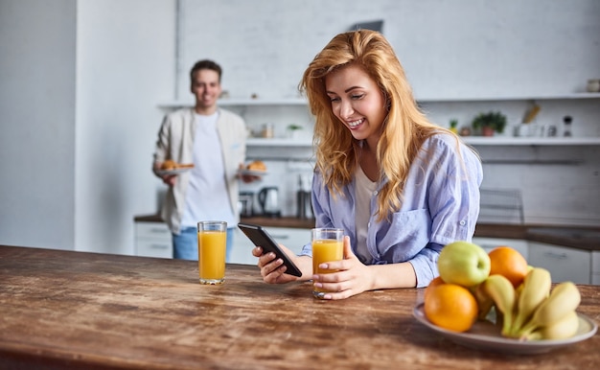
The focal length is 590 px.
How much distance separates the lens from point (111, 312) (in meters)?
1.33

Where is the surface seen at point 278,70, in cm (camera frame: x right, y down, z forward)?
(-18, -94, 483)

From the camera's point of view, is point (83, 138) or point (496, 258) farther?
point (83, 138)

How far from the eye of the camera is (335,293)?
1.44 metres

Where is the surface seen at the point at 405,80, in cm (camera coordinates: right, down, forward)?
(32, -32, 178)

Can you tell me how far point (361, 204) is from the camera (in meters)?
1.88

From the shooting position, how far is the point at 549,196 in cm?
434

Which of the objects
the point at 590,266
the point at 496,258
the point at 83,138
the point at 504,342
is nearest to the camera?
the point at 504,342

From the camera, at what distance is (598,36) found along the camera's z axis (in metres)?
4.18

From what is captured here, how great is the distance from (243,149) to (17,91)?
156 cm

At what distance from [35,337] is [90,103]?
3.01 metres

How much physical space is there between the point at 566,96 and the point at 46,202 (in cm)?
356

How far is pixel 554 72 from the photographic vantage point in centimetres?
427

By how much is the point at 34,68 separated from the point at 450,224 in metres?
3.24

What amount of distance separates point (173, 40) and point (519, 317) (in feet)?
14.7

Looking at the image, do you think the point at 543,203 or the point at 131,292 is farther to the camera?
the point at 543,203

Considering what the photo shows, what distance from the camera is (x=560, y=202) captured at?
170 inches

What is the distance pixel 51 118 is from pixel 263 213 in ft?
5.62

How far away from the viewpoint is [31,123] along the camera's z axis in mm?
3924

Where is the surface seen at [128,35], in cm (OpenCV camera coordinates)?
(-125, -109, 432)

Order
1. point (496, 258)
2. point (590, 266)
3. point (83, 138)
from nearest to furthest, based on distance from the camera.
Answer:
point (496, 258) < point (590, 266) < point (83, 138)

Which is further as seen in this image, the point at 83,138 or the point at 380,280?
the point at 83,138

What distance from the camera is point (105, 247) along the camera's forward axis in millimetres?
4109
